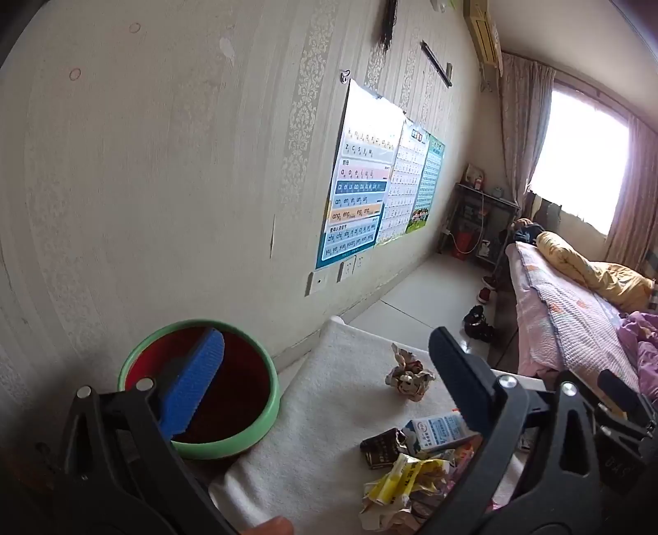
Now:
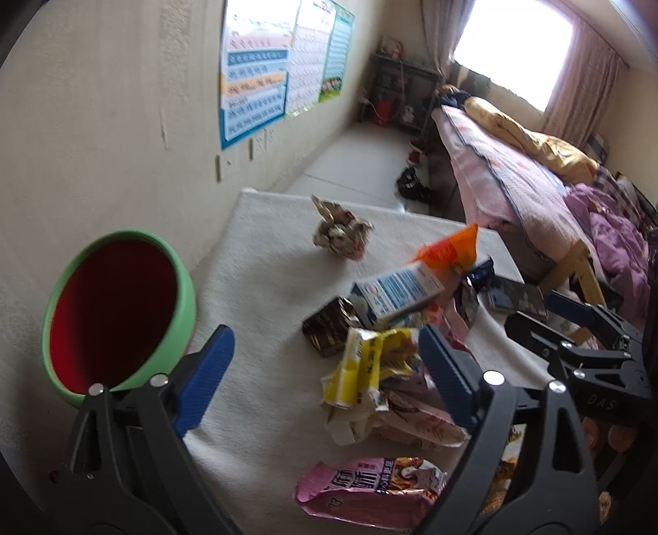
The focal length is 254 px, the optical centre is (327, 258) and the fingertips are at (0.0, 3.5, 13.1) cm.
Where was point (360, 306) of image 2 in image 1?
[410, 438]
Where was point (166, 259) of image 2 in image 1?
[262, 362]
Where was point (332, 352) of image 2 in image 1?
[379, 466]
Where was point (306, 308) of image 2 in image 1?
[368, 431]
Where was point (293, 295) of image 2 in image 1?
[360, 419]
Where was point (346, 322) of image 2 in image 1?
[397, 448]
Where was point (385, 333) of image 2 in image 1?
[424, 460]
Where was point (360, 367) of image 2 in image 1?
[400, 480]
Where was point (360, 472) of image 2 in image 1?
out of view
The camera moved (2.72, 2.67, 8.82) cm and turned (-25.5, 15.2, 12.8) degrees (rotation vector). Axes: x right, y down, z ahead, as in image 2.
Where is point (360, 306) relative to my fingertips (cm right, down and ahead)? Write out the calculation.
Same point in image 1: (410, 438)
Lens distortion: too large to triangulate
Depth ≈ 27.1 cm
Right of the camera = (x - centre x) * depth / focal length = (360 - 327) * 27.1 / 254 = 3.5 cm
Down from the camera = (y - centre y) * depth / focal length = (306 - 258) * 27.1 / 254 = 5.1 cm
From the fingertips = (right, down, depth) - fingertips = (3.5, 5.1, 27.1) - (0.0, 3.5, 13.1) = (3.5, 1.6, 14.0) cm
Between the fingers? no
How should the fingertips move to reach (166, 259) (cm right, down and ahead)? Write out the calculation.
Same point in image 1: (262, 362)
Lens distortion: too large to triangulate
Depth ≈ 27.1 cm
Right of the camera ≈ -20.2 cm
Down from the camera ≈ 0.1 cm
From the fingertips = (right, down, depth) - fingertips = (-20.2, 0.1, 27.1) - (0.0, 3.5, 13.1) = (-20.2, -3.4, 14.0) cm
Between the fingers? no
